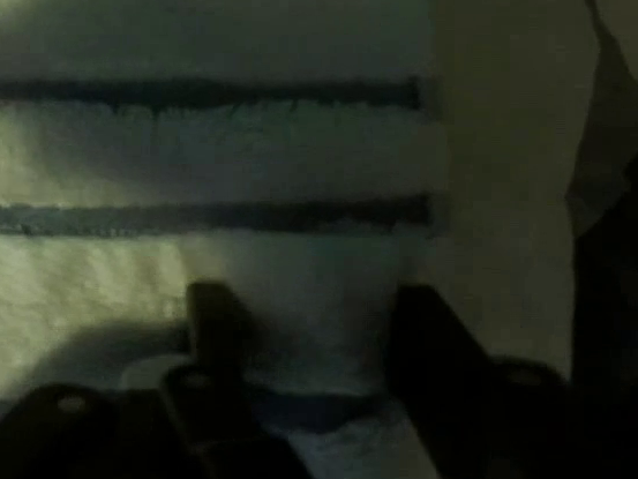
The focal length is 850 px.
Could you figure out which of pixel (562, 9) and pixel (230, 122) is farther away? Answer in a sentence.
That would be pixel (562, 9).

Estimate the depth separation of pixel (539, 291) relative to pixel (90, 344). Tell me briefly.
About 6.6 centimetres.

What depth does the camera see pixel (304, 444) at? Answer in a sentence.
It's 16.4 centimetres away.

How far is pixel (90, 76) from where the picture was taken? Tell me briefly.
Looks like 15.8 centimetres.

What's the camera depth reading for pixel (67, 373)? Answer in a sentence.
I'd estimate 14.8 centimetres.

